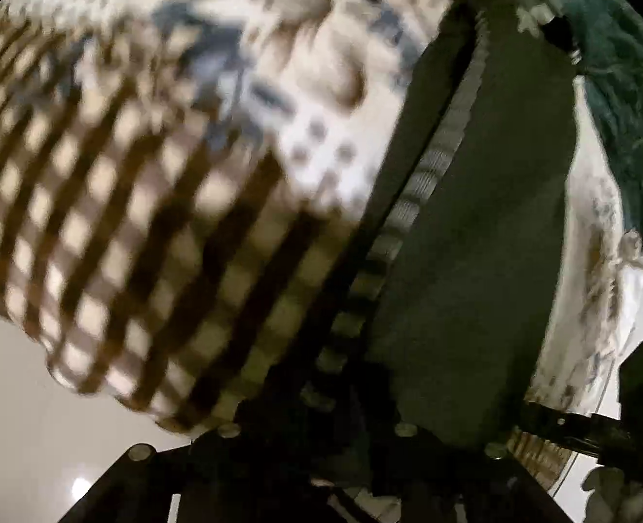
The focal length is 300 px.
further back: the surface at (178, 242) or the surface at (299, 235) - the surface at (299, 235)
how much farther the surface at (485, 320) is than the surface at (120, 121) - 73 mm
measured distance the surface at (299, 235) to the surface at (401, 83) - 126 mm
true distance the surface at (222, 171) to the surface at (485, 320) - 185 mm
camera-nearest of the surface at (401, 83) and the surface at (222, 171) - the surface at (222, 171)
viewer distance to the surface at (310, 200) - 147 mm
